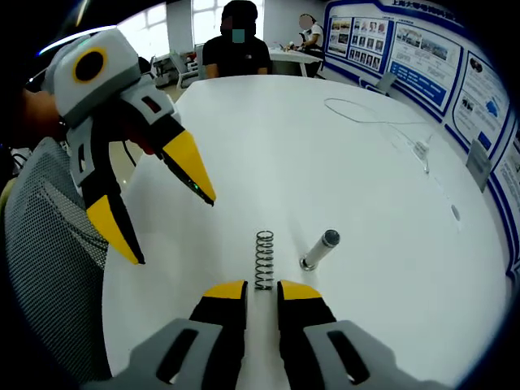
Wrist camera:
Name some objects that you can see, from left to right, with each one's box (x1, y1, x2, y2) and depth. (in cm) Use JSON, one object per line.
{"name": "metal spring", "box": [255, 231, 274, 290], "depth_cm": 13.9}
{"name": "silver metal cylinder", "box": [300, 229, 340, 271], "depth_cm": 9.6}
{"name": "gray mesh chair", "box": [359, 72, 397, 96], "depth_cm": 152.6}

